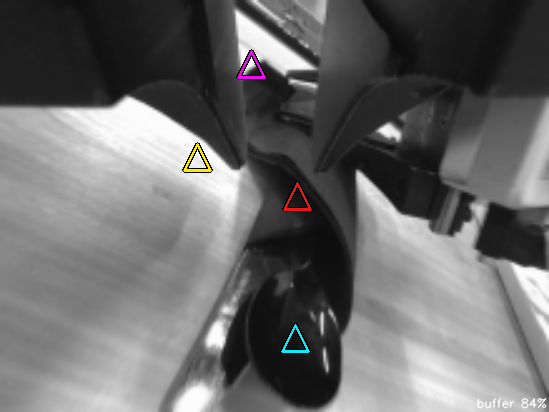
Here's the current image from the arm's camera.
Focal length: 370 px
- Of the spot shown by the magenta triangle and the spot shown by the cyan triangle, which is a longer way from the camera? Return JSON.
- {"value": "spot shown by the magenta triangle"}
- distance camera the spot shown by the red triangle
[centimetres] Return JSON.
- {"value_cm": 19}
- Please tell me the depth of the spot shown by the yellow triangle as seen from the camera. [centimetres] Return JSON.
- {"value_cm": 18}
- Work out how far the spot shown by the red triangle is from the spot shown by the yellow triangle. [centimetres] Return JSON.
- {"value_cm": 5}
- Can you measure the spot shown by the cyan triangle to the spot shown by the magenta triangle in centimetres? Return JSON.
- {"value_cm": 22}
